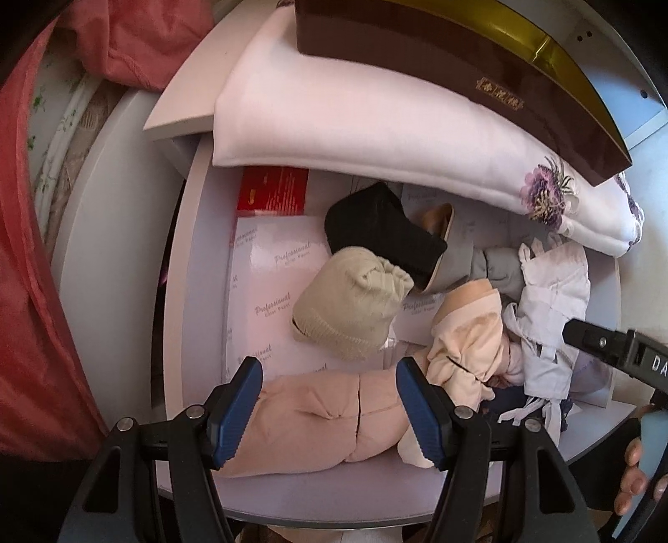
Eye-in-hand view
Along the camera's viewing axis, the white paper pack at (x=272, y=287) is 24.4 centimeters out.
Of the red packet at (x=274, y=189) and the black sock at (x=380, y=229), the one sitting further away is the red packet.
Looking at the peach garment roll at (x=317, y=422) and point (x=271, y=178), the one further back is point (x=271, y=178).
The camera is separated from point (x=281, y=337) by 24.0 centimeters.
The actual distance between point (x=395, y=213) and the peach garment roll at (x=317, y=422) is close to 17.3 centimeters.
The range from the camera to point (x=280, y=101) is 11.8 centimeters.
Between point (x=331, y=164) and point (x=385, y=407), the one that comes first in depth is point (x=331, y=164).
